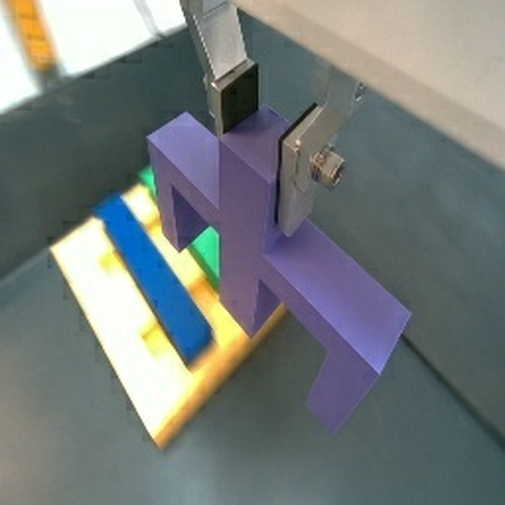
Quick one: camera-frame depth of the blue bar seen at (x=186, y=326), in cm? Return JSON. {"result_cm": 33.2}
